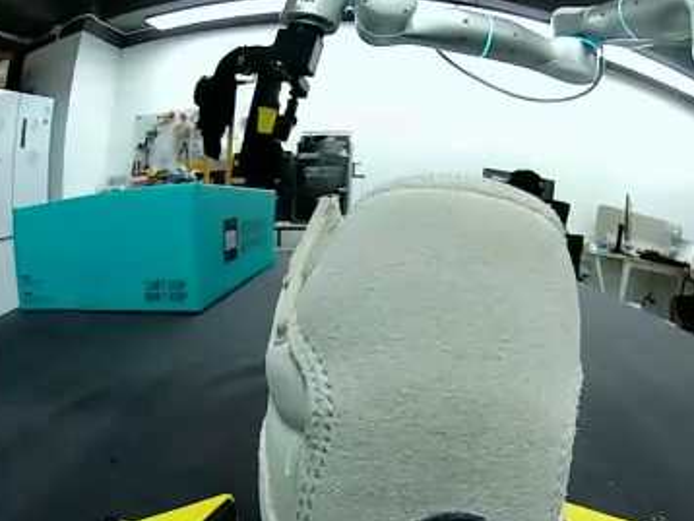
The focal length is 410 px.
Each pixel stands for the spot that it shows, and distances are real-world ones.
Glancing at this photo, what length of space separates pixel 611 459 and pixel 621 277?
3201 mm

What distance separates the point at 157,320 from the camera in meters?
0.397

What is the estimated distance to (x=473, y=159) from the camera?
308.6 centimetres

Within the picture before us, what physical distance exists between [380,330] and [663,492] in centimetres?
19.2

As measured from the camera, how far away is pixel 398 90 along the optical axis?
306.4 cm

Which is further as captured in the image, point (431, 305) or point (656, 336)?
point (656, 336)

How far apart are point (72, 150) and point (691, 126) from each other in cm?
558.1

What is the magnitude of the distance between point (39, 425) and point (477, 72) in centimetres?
351.4

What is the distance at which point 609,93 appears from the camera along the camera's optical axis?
2.923 m

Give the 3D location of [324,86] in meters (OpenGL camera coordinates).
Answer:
(-0.200, 1.415, -3.092)

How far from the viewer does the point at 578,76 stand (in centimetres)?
67.8

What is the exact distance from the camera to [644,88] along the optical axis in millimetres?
2868

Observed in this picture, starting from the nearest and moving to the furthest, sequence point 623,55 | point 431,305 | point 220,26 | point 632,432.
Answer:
1. point 431,305
2. point 632,432
3. point 623,55
4. point 220,26

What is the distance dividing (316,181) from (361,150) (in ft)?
1.899

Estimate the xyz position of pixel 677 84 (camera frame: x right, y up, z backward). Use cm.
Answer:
(289.3, 186.6, -261.4)

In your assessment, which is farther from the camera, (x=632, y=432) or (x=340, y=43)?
(x=340, y=43)

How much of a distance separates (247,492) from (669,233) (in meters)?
4.075

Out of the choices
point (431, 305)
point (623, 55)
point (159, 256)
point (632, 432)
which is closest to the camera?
point (431, 305)

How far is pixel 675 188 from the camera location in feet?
9.659

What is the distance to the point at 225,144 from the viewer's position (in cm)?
247.4

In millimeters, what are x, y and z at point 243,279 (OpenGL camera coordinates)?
(-149, -24, -579)

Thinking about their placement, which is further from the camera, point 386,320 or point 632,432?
point 632,432

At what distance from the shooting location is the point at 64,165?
2744 mm
